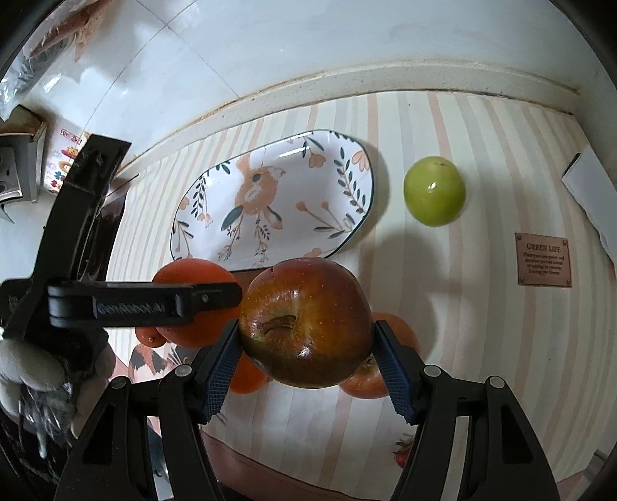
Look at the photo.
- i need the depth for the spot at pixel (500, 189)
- about 16.8 centimetres
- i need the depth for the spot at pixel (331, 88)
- about 26.7 centimetres
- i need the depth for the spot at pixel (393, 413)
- about 16.4 centimetres
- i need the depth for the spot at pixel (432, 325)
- about 17.3 centimetres
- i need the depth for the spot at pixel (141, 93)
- about 26.5 centimetres
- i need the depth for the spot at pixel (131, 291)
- about 8.9 centimetres
